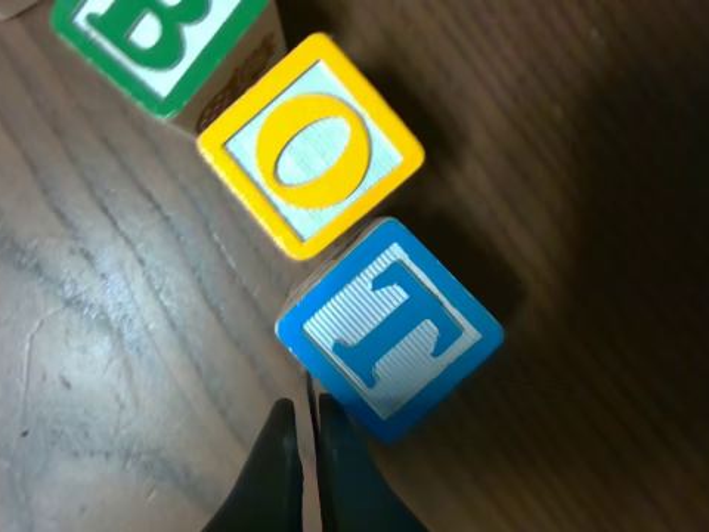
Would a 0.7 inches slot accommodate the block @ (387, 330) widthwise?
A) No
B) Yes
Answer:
A
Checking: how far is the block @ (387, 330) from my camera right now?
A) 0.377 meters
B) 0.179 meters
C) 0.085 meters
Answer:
C
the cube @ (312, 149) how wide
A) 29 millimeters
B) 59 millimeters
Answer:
A
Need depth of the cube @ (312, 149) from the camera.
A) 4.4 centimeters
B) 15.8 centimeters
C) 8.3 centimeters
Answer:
C
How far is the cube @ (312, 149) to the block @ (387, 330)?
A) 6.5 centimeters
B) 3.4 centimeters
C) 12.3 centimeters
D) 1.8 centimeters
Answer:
B
